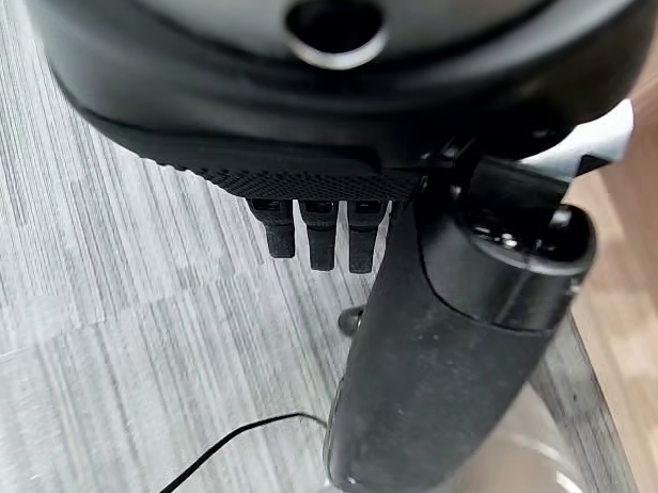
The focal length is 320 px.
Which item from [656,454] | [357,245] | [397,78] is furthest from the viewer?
[656,454]

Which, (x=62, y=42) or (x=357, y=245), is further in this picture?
(x=357, y=245)

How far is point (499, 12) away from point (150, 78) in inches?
2.01

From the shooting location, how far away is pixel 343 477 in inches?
4.22

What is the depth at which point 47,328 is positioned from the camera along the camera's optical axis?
60.1 centimetres

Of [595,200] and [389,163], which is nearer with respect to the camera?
[389,163]

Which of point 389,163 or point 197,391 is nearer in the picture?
point 389,163

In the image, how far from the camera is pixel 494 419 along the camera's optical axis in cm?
7.9

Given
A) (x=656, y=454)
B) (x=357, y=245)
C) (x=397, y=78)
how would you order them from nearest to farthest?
(x=397, y=78) < (x=357, y=245) < (x=656, y=454)

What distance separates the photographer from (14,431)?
22.37 inches

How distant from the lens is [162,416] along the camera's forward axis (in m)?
0.581

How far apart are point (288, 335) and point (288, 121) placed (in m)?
0.595

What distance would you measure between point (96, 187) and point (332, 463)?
0.730 meters

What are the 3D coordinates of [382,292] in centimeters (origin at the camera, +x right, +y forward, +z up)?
(1.4, 8.2, -1.2)

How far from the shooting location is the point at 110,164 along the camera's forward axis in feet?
2.206

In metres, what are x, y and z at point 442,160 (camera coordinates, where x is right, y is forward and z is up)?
(0.023, 0.066, 0.018)

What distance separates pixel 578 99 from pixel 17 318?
0.822 m

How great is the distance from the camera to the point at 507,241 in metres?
0.061

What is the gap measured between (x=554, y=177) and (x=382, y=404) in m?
0.071

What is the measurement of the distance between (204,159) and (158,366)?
0.639 metres

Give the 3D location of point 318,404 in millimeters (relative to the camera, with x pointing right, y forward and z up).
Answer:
(-18, 600, -297)

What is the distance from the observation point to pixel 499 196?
0.215 ft

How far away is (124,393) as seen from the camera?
1.919ft
